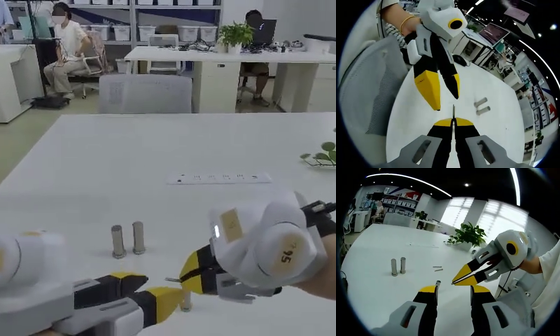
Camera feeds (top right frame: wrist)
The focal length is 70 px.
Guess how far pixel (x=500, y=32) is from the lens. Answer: 41.3 cm.
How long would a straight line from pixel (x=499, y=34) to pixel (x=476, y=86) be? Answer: 51.8 cm.
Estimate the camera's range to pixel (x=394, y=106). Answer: 17.0 cm.
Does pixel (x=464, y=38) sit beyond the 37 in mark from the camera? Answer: Yes.
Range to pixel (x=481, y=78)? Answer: 47.0 cm.
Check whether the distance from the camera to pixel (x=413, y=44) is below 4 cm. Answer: No.
